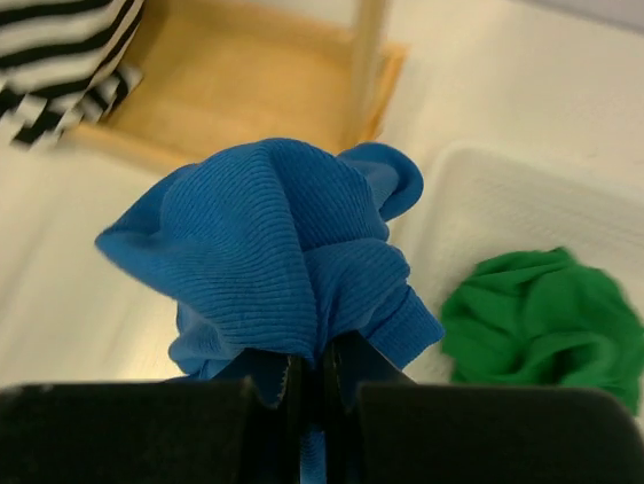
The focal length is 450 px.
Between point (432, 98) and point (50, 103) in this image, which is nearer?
point (50, 103)

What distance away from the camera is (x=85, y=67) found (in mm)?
474

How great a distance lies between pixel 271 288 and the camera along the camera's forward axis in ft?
0.334

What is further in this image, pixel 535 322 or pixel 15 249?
pixel 15 249

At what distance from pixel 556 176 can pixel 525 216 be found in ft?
0.218

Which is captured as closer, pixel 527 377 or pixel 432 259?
pixel 527 377

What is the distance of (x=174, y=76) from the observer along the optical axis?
1.865 feet

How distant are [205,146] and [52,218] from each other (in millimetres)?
196

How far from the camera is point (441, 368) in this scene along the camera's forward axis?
1.534ft

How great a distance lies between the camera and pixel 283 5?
60.9cm

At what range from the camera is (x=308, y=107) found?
556 millimetres

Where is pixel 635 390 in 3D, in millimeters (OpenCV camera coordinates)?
(288, 136, 409)

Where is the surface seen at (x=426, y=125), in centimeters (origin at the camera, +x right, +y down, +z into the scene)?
(12.9, -14.4, 55.6)

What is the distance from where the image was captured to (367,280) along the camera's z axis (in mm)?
113

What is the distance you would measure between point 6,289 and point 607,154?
2.365 ft

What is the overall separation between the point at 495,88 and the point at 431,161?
0.136 metres

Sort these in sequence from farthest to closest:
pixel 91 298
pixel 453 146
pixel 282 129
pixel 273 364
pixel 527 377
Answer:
pixel 282 129, pixel 91 298, pixel 453 146, pixel 527 377, pixel 273 364

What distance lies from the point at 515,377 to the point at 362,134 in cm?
28.4

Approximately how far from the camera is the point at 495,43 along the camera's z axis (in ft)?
1.947

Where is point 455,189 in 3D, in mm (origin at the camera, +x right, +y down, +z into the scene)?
(145, -57, 489)

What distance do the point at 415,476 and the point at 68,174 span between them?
59.7cm

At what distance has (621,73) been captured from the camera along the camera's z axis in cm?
58.1

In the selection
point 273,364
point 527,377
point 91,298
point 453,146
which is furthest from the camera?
point 91,298
